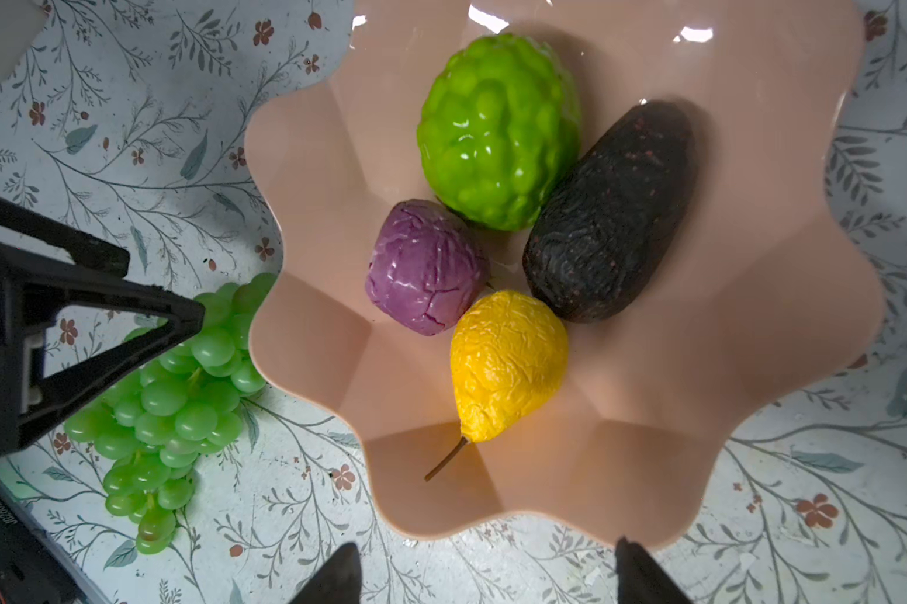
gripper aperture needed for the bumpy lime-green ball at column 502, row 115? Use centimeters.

6.0

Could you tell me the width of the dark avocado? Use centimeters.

4.9

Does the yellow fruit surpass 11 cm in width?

nope

